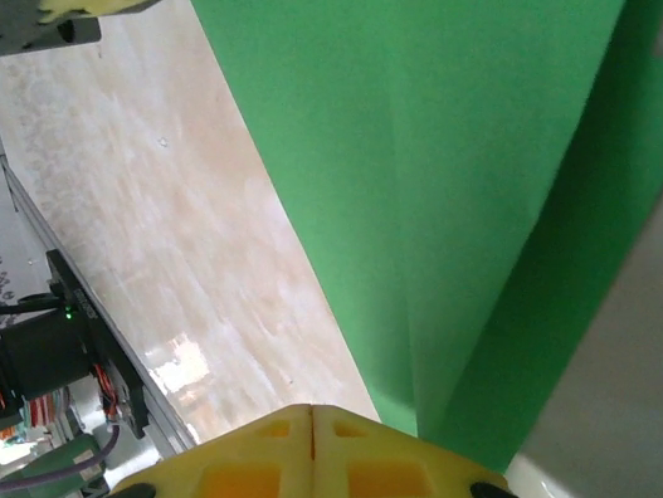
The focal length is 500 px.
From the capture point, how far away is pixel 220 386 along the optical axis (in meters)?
0.208

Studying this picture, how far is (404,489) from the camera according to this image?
0.073 metres

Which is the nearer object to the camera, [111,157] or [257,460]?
[257,460]

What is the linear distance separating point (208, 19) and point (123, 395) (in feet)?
1.023

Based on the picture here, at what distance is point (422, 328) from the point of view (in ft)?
0.307

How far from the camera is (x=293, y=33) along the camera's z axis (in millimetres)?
96

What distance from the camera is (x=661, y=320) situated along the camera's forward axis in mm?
65

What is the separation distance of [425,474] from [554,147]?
0.155ft

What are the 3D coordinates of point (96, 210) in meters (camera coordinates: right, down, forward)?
(-0.137, -0.022, 0.281)

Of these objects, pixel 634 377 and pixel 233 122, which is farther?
pixel 233 122

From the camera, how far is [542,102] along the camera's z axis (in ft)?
0.216

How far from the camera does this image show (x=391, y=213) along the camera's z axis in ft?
0.304

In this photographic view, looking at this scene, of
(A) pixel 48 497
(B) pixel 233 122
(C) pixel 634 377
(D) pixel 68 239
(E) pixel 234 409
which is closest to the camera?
(C) pixel 634 377

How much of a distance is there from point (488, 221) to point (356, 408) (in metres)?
0.071

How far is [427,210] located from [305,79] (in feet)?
0.123

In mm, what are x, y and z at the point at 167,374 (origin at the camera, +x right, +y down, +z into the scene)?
(-91, 70, 272)

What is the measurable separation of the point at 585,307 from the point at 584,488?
33 mm

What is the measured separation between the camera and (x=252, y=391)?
182 mm

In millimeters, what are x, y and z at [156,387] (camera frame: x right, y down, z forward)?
(-109, 87, 303)

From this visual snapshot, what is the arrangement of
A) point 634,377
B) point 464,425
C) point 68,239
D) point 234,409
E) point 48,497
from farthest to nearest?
point 48,497 → point 68,239 → point 234,409 → point 464,425 → point 634,377

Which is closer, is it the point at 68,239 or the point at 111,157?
the point at 111,157

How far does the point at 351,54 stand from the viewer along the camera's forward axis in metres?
0.087

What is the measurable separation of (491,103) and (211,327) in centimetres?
15.1
